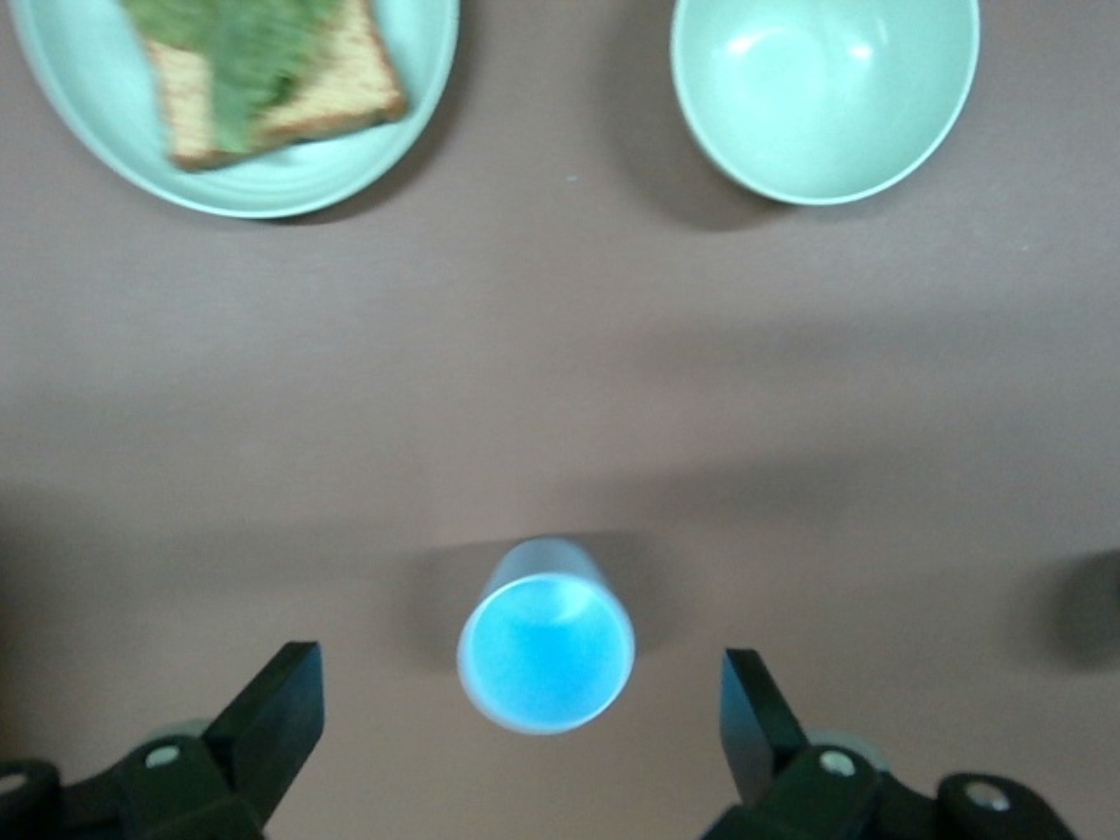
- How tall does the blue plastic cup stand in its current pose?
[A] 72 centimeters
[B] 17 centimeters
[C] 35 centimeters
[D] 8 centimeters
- [D] 8 centimeters
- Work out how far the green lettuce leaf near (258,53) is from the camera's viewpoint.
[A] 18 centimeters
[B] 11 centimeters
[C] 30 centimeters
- [C] 30 centimeters
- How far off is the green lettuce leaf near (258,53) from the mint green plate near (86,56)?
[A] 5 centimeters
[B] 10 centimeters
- [B] 10 centimeters
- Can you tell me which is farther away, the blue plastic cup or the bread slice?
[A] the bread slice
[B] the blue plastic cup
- [B] the blue plastic cup
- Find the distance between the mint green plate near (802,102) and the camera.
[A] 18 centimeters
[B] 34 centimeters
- [B] 34 centimeters
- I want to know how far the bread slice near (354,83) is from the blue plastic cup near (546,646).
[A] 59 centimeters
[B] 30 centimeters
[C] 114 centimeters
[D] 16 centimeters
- [B] 30 centimeters
